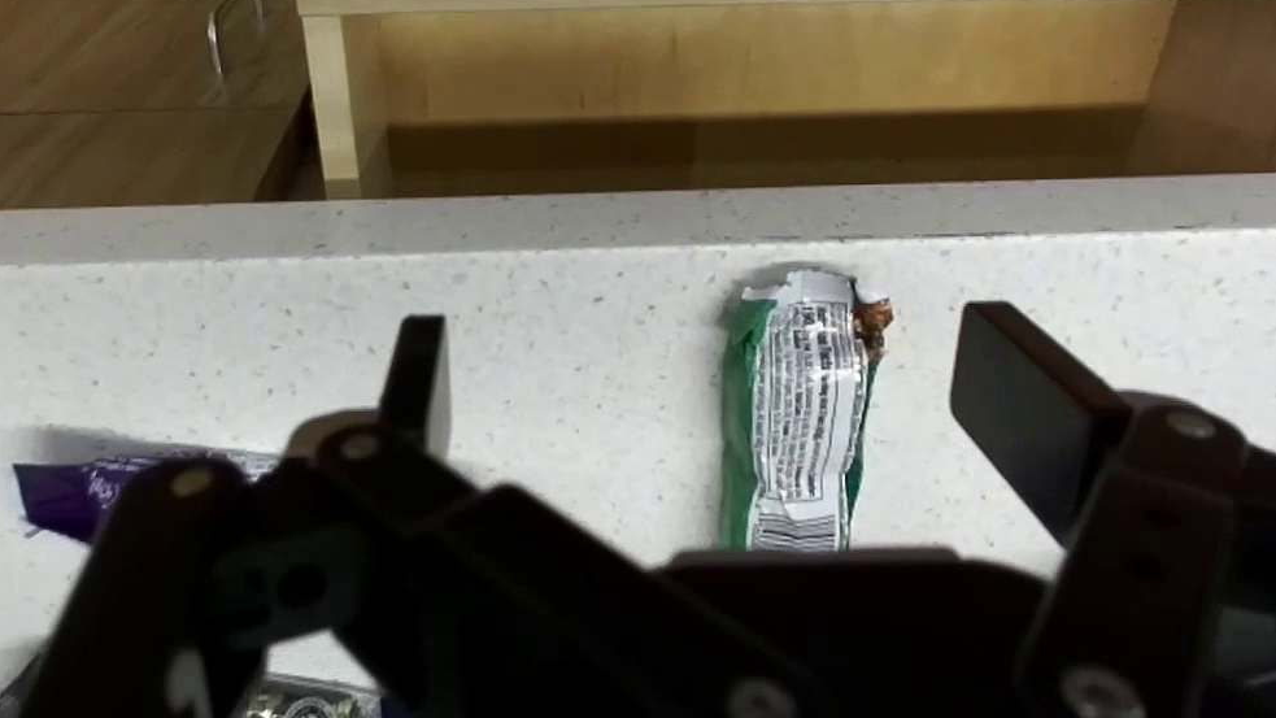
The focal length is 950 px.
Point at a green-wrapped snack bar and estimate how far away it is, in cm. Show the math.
Location: (801, 408)
Edge pixels: (722, 402), (865, 421)
Size in pixels = √((865 - 722)² + (421 - 402)²) = 144 px
True size ≈ 4.2 cm
Depth = focal length × true size / size in pixels = 950 × 4.2 / 144 = 27.7 cm
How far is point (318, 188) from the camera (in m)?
0.416
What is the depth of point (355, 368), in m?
0.300
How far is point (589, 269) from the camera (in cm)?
28.4
